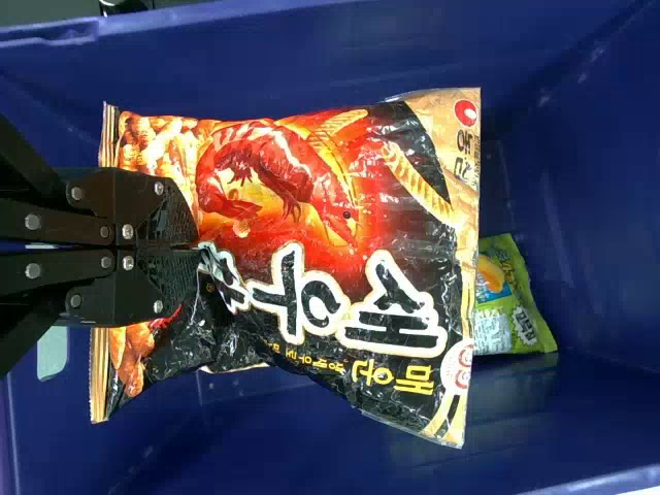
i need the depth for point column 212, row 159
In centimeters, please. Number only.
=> 16.7
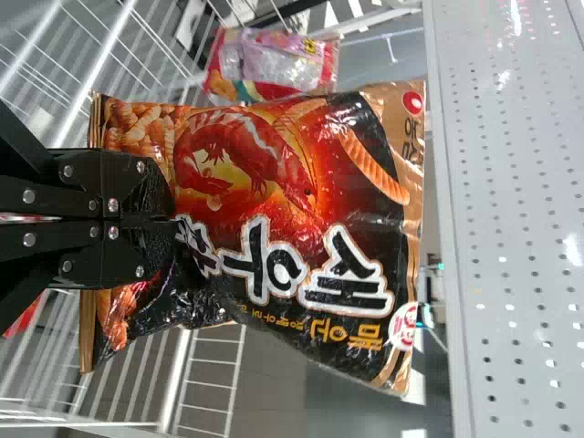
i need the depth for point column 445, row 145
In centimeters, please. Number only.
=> 44.7
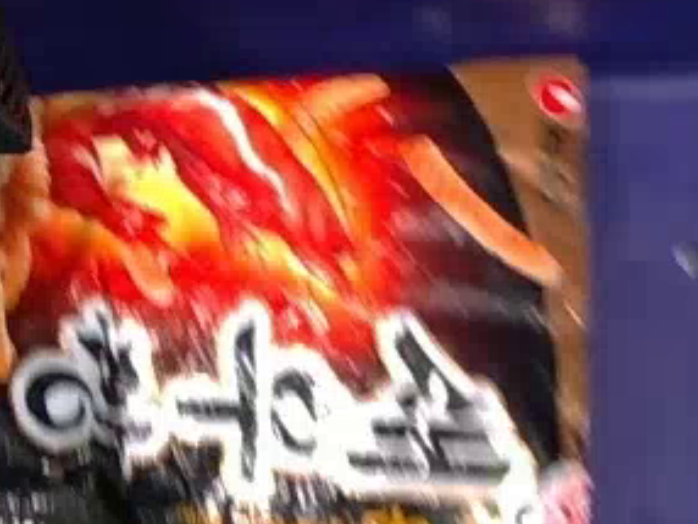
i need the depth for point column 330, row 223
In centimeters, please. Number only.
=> 24.8
